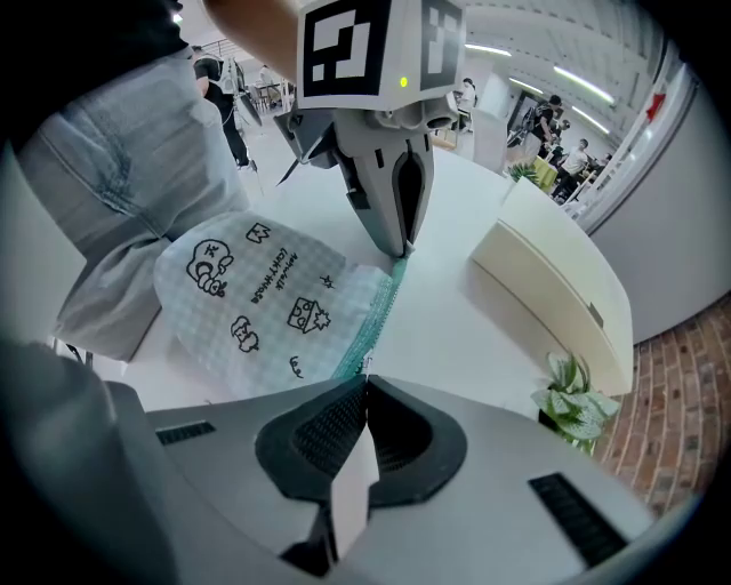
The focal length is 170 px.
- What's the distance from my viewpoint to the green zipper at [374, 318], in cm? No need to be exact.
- 13 centimeters
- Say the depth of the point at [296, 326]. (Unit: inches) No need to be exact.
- 4 inches
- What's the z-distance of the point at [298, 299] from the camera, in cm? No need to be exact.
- 12 centimeters
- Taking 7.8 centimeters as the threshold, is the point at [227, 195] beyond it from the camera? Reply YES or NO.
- YES
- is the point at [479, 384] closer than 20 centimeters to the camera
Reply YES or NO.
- YES
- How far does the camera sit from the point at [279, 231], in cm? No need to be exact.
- 12 centimeters
